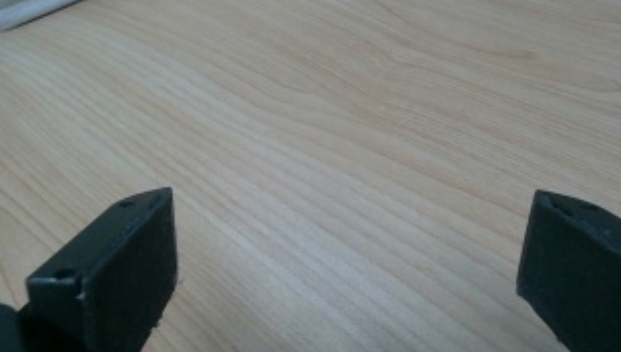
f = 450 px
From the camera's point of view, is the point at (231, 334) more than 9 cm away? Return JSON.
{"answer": true}
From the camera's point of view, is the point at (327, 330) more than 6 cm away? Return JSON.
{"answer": true}
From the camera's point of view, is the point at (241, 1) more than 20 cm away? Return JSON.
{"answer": true}
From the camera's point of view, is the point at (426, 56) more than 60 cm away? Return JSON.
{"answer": false}
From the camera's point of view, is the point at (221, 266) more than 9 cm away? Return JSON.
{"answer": true}
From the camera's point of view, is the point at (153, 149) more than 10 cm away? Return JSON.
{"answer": true}
